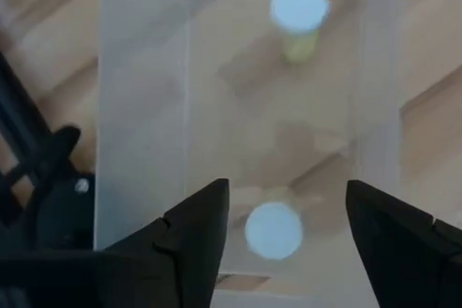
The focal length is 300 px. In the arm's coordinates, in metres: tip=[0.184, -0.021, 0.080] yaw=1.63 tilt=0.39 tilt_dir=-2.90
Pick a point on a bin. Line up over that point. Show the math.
Bin: pixel (150, 111)
Where the gripper would land: (290, 174)
Error right in the image ≈ -0.102 m
Error up in the image ≈ 0.046 m
Image right, in the arm's axes = (cos(yaw), sin(yaw)) = (cos(1.63), sin(1.63)) = (-0.059, 0.998)
Image up, in the arm's axes = (-sin(yaw), cos(yaw)) = (-0.998, -0.059)
Move = error right × image right + error up × image up = -0.102 × (-0.059, 0.998) + 0.046 × (-0.998, -0.059) = (-0.040, -0.105) m
Target = tip + move = (0.184, -0.021) + (-0.040, -0.105) = (0.144, -0.126) m
Length of the move = √((-0.040)² + (-0.105)²) = 0.112 m
Already lined up (within 0.02 m)? 0.112 ≥ 0.02, so no
